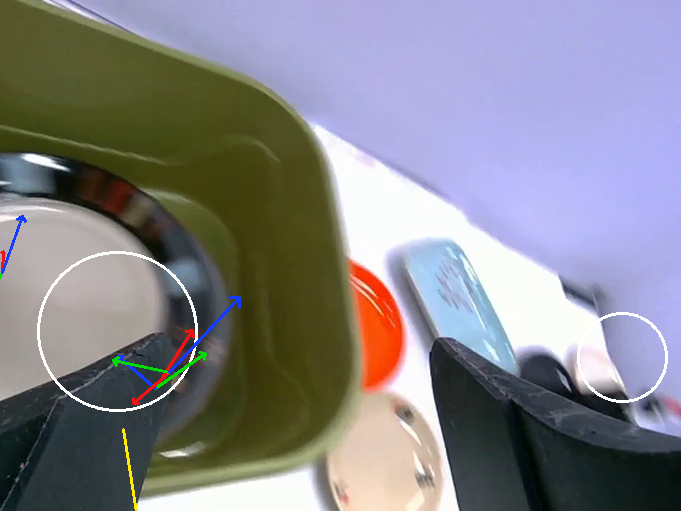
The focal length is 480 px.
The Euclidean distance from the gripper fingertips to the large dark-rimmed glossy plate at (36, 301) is 23.6 centimetres.
